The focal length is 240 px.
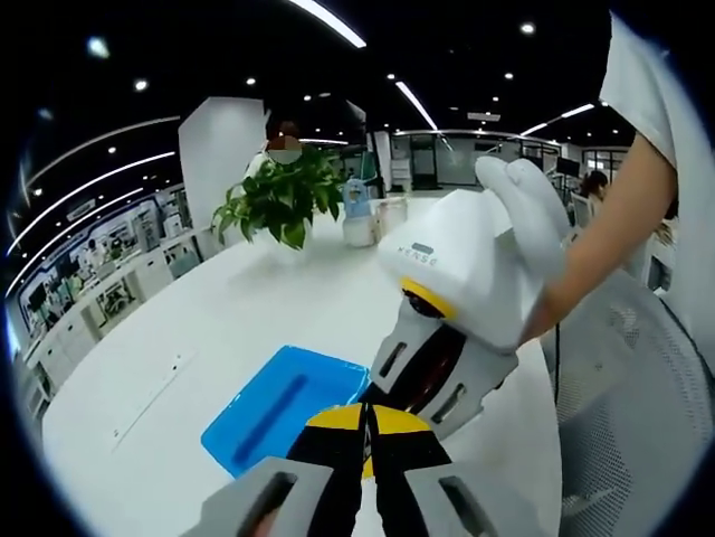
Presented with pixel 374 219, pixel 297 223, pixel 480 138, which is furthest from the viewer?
pixel 480 138

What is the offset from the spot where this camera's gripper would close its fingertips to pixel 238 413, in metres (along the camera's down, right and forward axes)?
(0.076, -0.146, 0.085)

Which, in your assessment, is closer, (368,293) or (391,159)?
(368,293)

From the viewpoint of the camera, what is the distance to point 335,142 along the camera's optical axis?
461.4 cm

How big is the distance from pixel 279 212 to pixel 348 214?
0.21m

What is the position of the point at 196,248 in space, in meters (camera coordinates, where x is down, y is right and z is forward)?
(-0.632, -2.750, 2.939)

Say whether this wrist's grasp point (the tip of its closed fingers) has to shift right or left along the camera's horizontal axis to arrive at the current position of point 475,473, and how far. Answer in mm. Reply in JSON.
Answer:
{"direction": "right", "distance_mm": 27}

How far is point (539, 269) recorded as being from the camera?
0.07 m

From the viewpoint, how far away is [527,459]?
0.491ft

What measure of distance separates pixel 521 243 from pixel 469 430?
0.22 meters

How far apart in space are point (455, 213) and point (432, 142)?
637.3 centimetres

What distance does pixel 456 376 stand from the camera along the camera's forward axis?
11.7 centimetres

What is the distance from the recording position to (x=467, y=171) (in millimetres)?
5126

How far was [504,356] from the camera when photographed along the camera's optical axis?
0.10 metres

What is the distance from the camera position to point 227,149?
205.9 cm

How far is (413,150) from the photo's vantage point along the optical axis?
528.5cm

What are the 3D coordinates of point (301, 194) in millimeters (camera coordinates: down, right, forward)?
(-237, -173, 537)

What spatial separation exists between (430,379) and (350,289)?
0.37 meters

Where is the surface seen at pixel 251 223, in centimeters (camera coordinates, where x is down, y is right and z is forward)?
(-16.8, -30.3, 53.3)

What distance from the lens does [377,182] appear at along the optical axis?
192.2 centimetres

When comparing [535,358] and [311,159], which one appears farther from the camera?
[311,159]

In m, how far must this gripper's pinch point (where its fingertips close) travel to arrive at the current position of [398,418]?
0.03

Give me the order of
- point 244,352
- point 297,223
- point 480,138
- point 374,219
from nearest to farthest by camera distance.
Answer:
point 244,352 → point 297,223 → point 374,219 → point 480,138

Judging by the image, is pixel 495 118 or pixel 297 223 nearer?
pixel 297 223

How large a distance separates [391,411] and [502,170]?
0.366 ft

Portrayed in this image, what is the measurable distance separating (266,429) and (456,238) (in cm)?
27.4

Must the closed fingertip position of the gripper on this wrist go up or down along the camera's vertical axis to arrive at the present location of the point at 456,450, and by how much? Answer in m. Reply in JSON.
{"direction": "down", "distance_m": 0.103}
